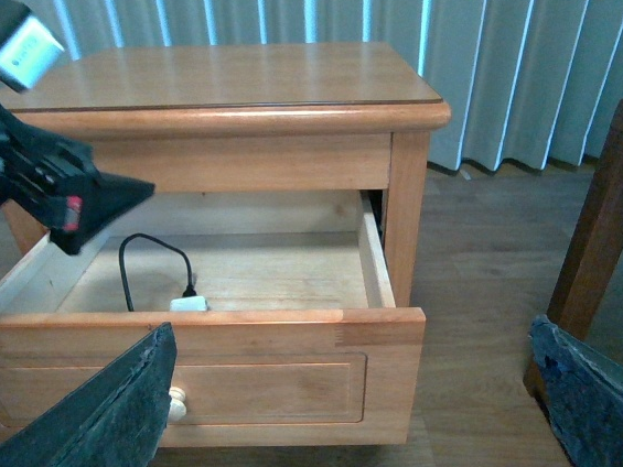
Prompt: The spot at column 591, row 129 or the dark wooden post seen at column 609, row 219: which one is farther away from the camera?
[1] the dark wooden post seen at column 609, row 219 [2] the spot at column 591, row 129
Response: 2

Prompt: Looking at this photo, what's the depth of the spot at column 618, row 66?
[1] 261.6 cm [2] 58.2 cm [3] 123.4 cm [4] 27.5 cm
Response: 3

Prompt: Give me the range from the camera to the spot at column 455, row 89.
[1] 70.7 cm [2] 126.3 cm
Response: 2

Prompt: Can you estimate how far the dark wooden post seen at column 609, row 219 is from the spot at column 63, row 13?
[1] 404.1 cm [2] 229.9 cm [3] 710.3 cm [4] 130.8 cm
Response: 4

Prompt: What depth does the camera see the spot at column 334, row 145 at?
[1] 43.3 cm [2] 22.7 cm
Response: 1

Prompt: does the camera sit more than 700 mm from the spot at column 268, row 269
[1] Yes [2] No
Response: 2

